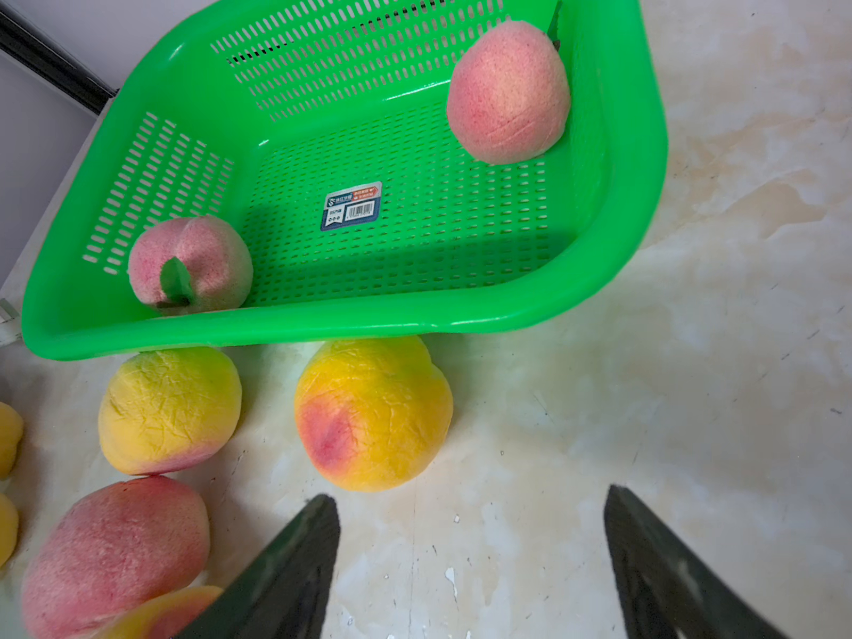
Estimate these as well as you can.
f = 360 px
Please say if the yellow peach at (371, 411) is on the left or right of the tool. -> My answer: left.
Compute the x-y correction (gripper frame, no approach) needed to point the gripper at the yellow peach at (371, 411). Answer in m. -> Move 0.045 meters left and 0.021 meters down.
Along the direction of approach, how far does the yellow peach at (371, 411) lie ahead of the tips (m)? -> Something like 0.061 meters.
